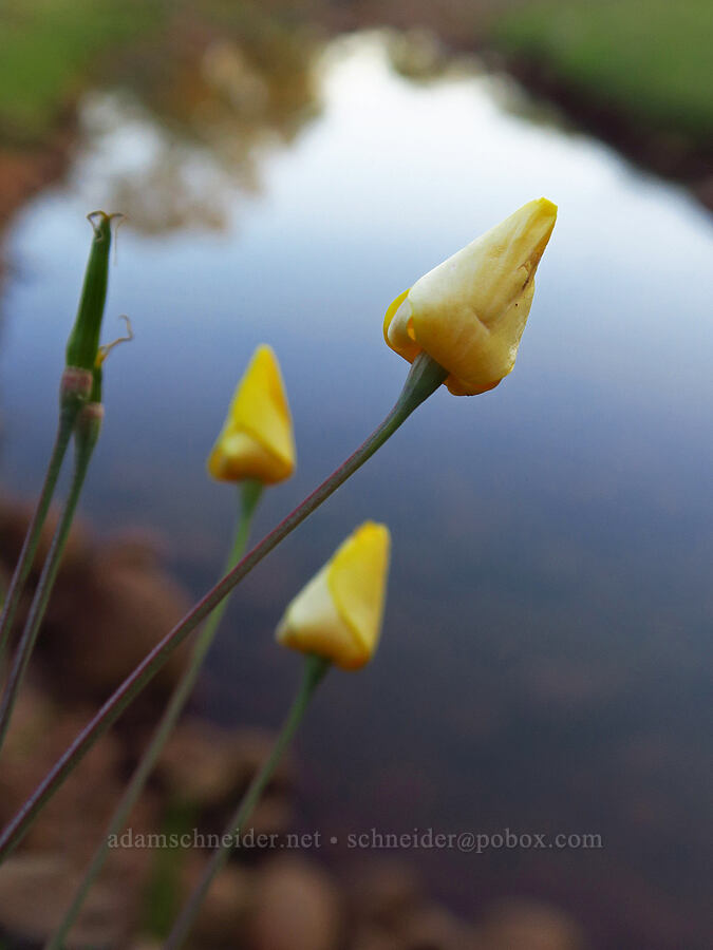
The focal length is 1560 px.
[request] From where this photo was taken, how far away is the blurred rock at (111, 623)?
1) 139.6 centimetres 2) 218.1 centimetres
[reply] 1
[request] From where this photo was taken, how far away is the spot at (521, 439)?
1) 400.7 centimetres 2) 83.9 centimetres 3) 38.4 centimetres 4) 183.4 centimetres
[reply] 4
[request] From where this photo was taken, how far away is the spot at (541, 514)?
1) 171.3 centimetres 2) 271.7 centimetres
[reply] 1
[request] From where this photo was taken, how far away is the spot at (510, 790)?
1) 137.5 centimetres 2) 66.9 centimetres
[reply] 1
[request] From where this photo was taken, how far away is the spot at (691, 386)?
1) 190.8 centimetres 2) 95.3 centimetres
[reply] 1
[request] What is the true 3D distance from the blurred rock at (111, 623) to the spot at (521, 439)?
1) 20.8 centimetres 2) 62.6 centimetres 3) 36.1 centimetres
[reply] 2
